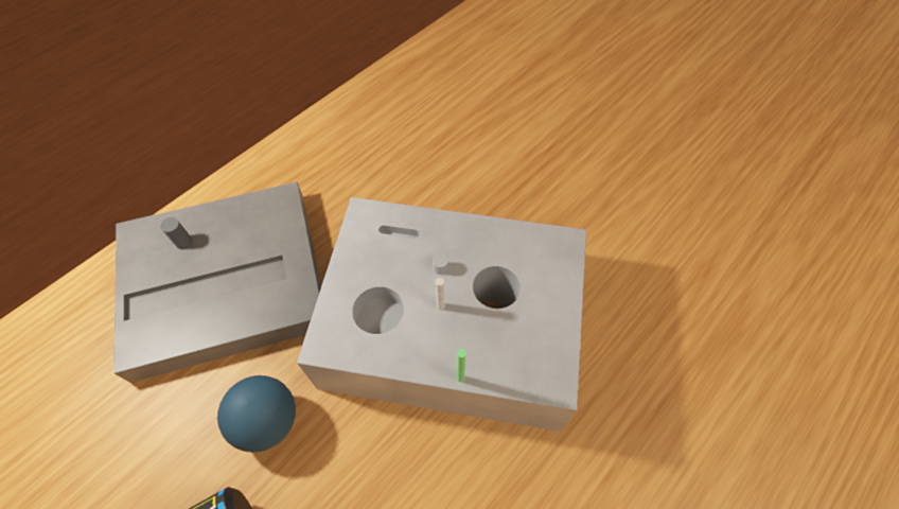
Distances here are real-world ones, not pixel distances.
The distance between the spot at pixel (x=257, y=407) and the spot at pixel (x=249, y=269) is 5.7 in.
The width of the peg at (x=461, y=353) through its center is 0.2 in.
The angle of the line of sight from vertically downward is 30 deg.
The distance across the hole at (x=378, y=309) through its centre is 1.6 in.
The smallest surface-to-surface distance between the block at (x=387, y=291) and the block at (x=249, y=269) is 0.2 in.
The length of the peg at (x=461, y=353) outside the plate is 2.1 in.
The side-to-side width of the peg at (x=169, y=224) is 0.6 in.
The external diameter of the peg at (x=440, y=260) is 0.5 in.
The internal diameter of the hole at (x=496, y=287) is 1.5 in.
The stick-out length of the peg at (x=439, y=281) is 1.6 in.
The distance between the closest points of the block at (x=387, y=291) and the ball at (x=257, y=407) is 0.7 in.
